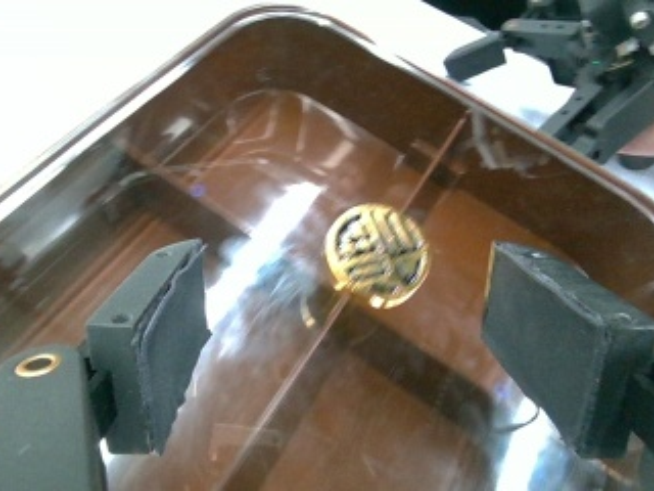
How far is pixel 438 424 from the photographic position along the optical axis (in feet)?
0.674

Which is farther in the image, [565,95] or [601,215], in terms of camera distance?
[565,95]

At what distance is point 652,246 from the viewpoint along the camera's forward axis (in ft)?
0.684

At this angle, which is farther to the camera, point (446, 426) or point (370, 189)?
point (370, 189)

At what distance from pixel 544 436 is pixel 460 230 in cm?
11.1

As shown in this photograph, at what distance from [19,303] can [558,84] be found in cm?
34.5

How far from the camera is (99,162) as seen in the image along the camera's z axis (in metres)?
0.185

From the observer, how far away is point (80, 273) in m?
0.204

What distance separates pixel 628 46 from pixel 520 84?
113 millimetres

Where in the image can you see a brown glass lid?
(211,154)

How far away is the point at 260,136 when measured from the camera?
0.262m

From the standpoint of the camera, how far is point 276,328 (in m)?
0.213

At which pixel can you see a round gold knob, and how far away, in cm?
(379, 254), 13.9 cm

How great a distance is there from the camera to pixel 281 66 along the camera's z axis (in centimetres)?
26.1

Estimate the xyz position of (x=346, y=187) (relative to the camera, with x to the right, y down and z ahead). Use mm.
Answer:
(11, -34, 256)

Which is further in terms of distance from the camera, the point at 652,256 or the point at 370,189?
the point at 370,189

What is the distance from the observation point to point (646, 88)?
0.723ft

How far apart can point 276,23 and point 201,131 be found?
0.071 metres

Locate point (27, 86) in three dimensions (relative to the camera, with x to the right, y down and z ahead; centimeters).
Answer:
(-18.8, -9.9, 26.6)
